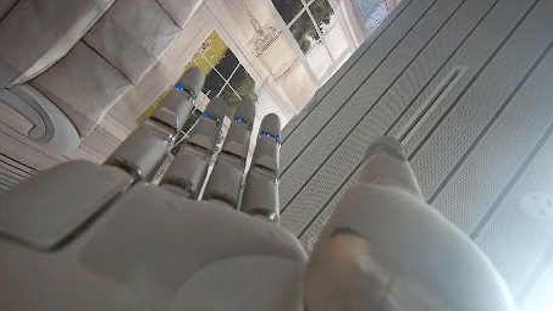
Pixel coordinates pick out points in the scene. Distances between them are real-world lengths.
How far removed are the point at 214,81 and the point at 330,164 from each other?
1116 millimetres

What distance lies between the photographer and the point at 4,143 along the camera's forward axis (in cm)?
57.2

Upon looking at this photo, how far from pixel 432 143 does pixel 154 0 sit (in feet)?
4.788

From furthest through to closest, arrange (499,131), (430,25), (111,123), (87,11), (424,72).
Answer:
(430,25) → (424,72) → (499,131) → (111,123) → (87,11)

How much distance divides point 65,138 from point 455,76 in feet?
6.336

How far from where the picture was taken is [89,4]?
557 mm

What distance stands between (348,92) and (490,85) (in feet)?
2.599

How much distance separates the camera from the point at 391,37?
2.136 meters

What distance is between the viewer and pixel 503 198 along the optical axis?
48.33 inches

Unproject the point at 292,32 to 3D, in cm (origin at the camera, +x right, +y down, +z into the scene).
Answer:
(5.0, -37.9, 87.9)

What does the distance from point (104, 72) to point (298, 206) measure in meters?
1.260

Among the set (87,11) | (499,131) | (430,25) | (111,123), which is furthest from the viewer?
(430,25)

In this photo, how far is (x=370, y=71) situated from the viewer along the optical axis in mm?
2027

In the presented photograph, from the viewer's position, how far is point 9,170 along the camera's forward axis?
1.953 feet

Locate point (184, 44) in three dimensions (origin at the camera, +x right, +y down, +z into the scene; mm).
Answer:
(-249, -279, 699)

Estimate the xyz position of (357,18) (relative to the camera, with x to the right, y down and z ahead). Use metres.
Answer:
(0.297, -0.474, 1.006)

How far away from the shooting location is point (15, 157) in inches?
23.36

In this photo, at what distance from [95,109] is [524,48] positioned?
81.81 inches

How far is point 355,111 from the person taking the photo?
188.1cm

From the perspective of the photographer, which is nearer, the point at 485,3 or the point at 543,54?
the point at 543,54

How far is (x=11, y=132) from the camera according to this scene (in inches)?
22.52

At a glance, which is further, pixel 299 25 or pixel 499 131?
pixel 499 131

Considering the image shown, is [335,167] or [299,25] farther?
[335,167]
